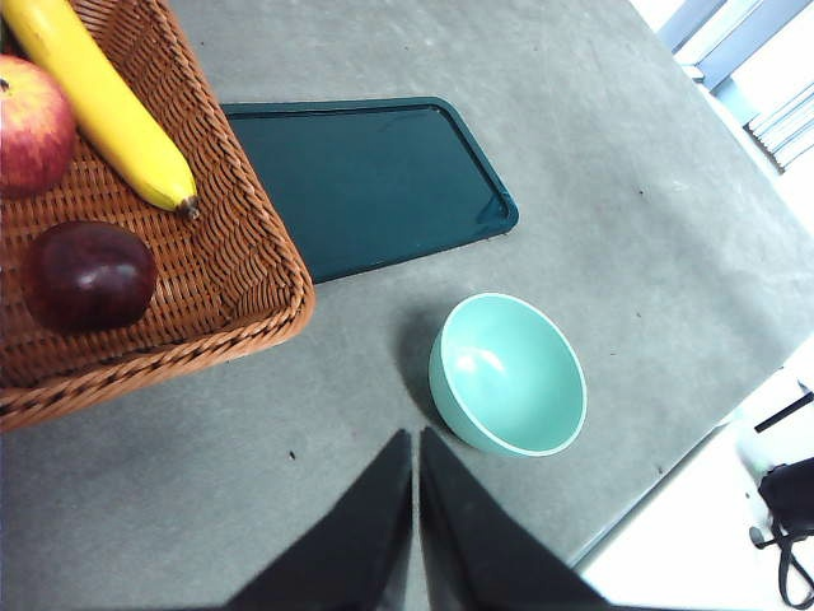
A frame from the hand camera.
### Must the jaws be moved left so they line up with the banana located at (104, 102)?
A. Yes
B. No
A

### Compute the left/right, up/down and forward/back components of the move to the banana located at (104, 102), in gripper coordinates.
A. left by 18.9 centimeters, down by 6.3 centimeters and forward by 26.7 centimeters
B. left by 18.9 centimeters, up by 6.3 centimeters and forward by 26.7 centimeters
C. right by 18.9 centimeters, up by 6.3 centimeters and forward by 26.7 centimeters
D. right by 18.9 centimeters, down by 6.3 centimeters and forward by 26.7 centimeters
B

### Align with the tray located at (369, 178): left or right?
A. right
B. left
B

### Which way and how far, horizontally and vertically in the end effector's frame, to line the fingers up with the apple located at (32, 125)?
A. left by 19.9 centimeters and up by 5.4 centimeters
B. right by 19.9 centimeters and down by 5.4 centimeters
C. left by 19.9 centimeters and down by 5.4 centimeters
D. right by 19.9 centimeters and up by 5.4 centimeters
A

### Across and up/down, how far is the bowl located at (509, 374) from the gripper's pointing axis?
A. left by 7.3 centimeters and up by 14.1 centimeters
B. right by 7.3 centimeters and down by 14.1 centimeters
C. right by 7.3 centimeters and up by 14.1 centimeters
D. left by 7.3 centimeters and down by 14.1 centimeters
B

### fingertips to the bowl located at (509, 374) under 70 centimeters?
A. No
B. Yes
B

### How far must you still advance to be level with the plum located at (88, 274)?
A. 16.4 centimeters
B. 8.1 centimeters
A

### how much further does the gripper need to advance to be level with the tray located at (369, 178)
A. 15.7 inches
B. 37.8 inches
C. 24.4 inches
A

